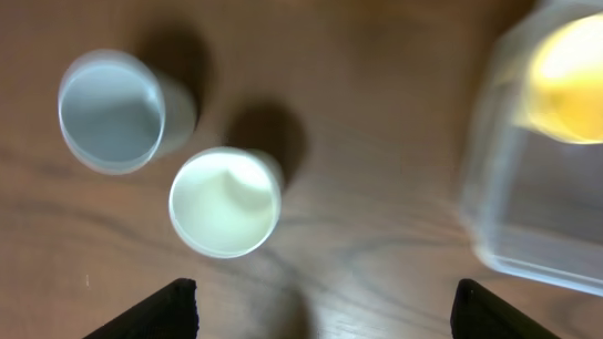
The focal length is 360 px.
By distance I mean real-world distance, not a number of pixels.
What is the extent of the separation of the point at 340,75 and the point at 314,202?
113 mm

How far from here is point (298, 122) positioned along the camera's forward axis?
315 mm

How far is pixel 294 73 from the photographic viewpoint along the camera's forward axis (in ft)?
1.015

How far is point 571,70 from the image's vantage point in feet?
0.757

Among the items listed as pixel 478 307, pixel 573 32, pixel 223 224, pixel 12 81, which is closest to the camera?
pixel 478 307

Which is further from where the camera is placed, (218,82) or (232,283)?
(232,283)

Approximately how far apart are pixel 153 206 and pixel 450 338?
0.304 m

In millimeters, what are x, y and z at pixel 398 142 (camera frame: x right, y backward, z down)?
(84, -308, -23)

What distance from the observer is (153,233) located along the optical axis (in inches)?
13.66

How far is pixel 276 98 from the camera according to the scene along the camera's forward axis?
1.031ft

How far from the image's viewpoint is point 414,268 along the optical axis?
322 millimetres

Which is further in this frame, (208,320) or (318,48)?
(208,320)

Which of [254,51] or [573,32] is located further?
[254,51]

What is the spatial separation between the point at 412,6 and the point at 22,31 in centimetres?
34.3

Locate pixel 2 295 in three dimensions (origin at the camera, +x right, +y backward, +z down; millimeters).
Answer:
(-303, -377, 128)

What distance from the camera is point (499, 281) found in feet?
1.034

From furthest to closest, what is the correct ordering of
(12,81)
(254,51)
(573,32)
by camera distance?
(12,81) > (254,51) > (573,32)

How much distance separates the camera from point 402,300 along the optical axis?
32.8 centimetres

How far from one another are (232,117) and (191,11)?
0.096m

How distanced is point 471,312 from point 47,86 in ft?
1.273

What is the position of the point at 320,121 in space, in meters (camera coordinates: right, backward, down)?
(0.017, -0.313, -0.042)

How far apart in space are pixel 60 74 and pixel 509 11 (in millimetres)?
391

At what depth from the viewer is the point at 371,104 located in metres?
0.306
